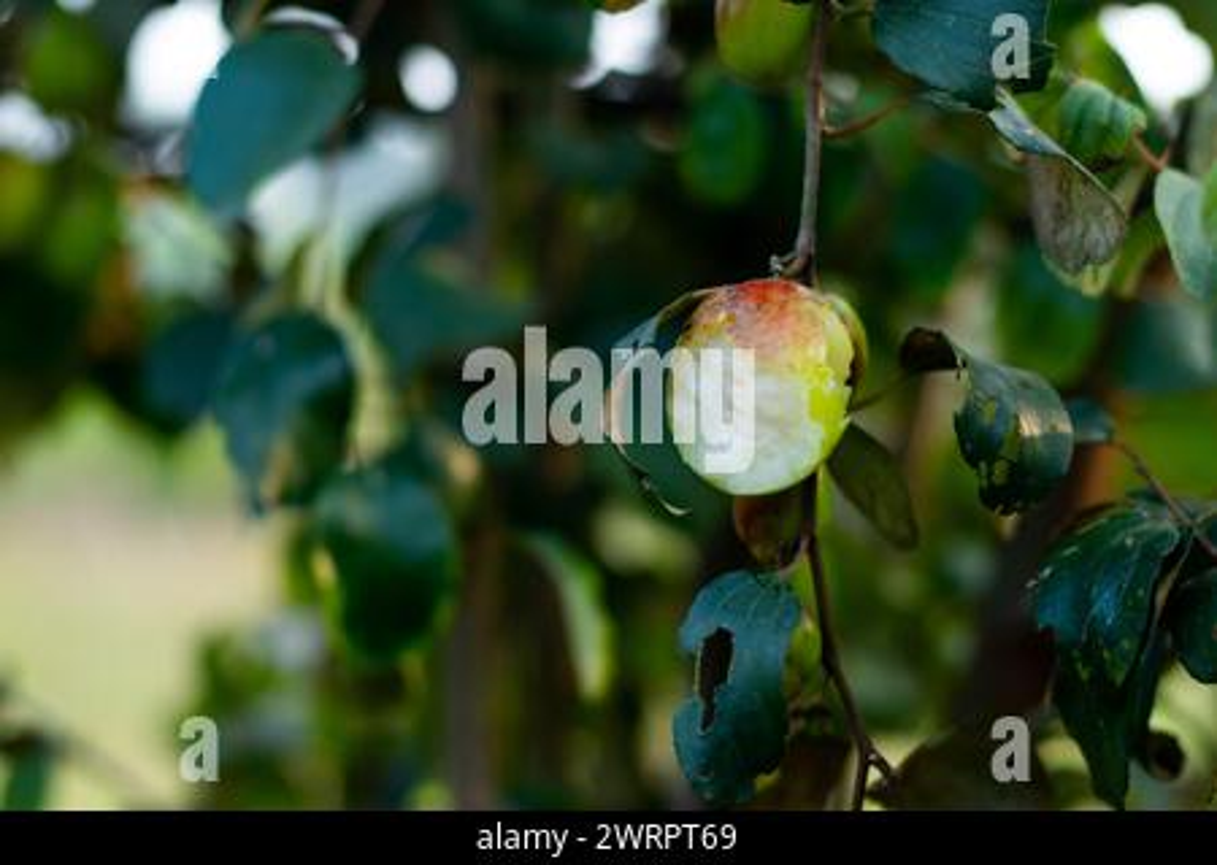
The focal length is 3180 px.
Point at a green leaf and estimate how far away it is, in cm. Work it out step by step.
Pixel: (745, 690)
Edges: (720, 804), (753, 574)
Apparent span = √((753 − 720)² + (804 − 574)²) = 232 px
Real span ≈ 4.8 cm
Depth = focal length × real span ÷ apparent span = 3180 × 4.8 ÷ 232 = 65.8 cm
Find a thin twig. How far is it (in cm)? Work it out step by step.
Pixel: (834, 658)
Edges: (804, 485), (861, 809)
Apparent span = √((861 − 804)² + (809 − 485)²) = 329 px
Real span ≈ 7.2 cm
Depth = focal length × real span ÷ apparent span = 3180 × 7.2 ÷ 329 = 69.6 cm
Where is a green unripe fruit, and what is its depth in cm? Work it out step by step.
Pixel: (774, 387)
Edges: (726, 490), (804, 287)
Apparent span = √((804 − 726)² + (490 − 287)²) = 217 px
Real span ≈ 4.3 cm
Depth = focal length × real span ÷ apparent span = 3180 × 4.3 ÷ 217 = 63.0 cm
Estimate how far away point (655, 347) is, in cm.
66.7
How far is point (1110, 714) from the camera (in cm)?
69.4
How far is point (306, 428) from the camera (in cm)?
91.8
